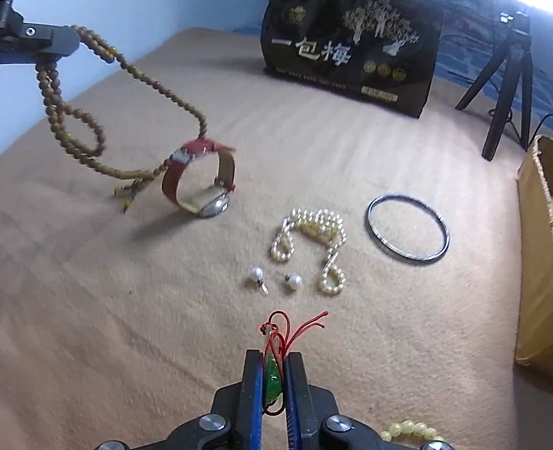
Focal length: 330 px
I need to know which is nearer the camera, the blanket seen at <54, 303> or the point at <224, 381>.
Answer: The point at <224, 381>
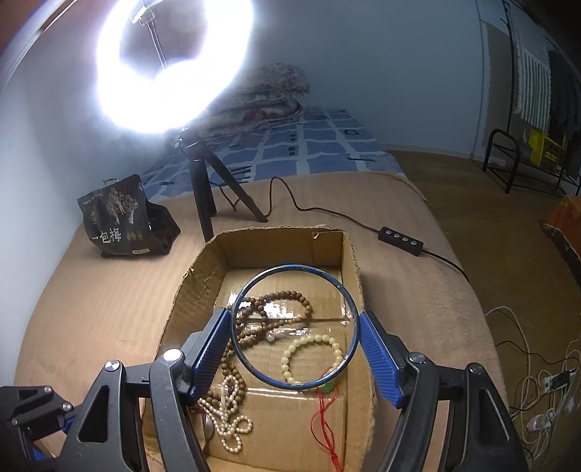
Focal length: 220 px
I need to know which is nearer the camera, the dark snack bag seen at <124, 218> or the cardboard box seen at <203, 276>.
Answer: The cardboard box
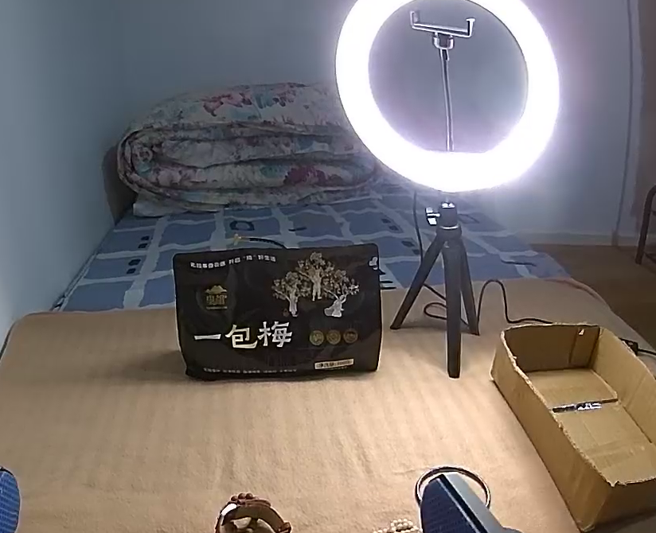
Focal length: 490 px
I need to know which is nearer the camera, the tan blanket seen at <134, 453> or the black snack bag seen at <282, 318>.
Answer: The tan blanket
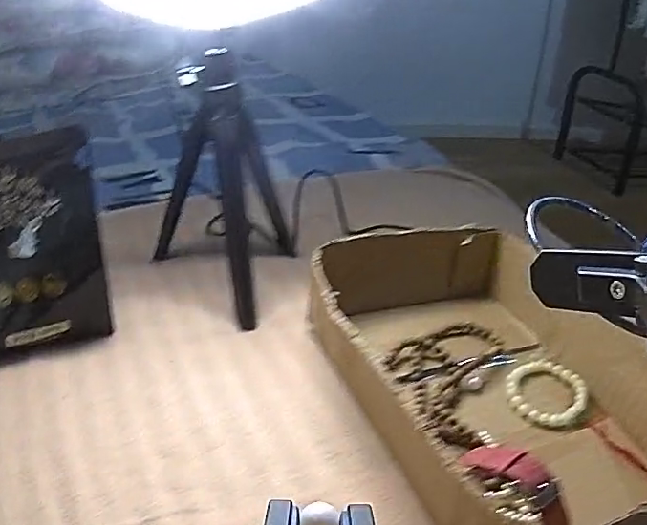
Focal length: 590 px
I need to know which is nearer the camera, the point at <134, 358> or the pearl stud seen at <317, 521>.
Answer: The pearl stud seen at <317, 521>
